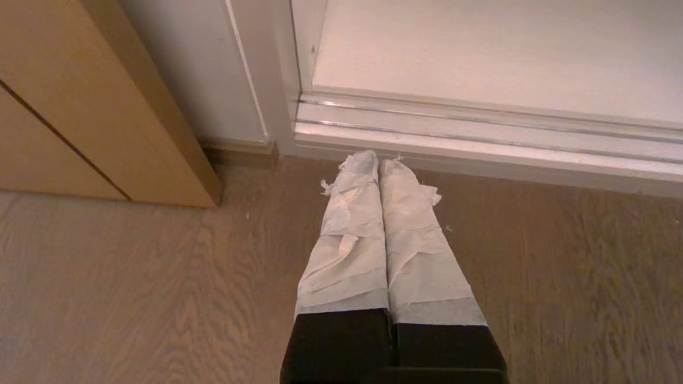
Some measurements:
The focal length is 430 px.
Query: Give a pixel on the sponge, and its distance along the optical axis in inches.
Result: No sponge in view, so I can't say.
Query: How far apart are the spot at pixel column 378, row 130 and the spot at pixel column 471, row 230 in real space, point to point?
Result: Around 9.4 inches, point to point.
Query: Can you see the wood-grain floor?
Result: yes
